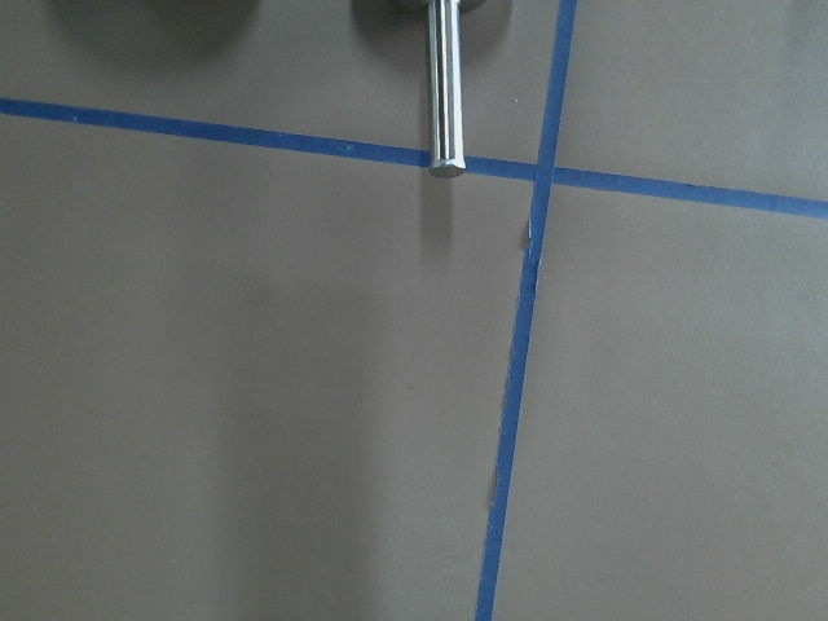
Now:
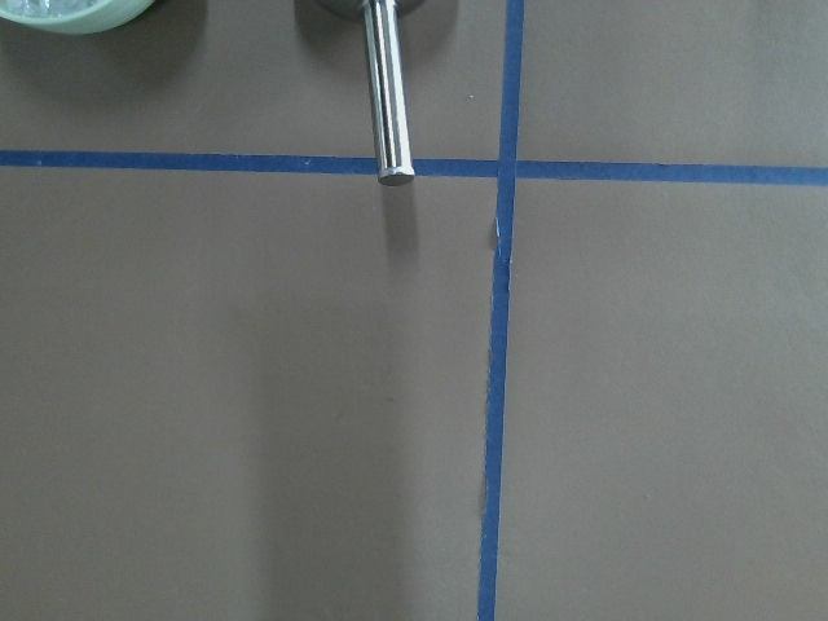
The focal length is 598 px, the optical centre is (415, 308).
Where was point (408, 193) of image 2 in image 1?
[446, 188]
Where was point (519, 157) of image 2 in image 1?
[557, 163]
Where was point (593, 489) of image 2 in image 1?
[598, 489]
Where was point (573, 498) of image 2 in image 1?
[579, 496]
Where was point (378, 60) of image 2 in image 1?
[439, 55]
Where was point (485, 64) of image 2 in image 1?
[532, 70]
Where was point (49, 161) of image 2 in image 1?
[86, 118]
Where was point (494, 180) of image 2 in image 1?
[531, 183]
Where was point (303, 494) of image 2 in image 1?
[315, 474]
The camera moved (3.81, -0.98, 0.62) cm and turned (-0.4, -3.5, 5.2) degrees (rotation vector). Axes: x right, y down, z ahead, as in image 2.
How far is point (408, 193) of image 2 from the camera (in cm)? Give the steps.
Same point in image 1: (446, 188)
Lens distortion: small
Without the rotation = (446, 188) rotated by (0.4, 3.5, -5.2) degrees = (472, 179)
Disparity in x = 472 - 408 = 64 px
Pixels from centre = 472 - 415 = 57 px
Depth = (focal length * move right - pixels from centre * move ahead) / disparity = (598 * 3.81 - 57 * 0.62) / 64 = (2278.38 - 35.34) / 64 = 2243.04 / 64 = 35.0 cm
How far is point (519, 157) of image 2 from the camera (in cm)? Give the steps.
Same point in image 1: (557, 163)
Lens distortion: small
Without the rotation = (557, 163) rotated by (0.4, 3.5, -5.2) degrees = (582, 142)
Disparity in x = 582 - 519 = 63 px
Pixels from centre = 582 - 415 = 167 px
Depth = (focal length * move right - pixels from centre * move ahead) / disparity = (598 * 3.81 - 167 * 0.62) / 63 = (2278.38 - 103.54) / 63 = 2174.84 / 63 = 34.5 cm
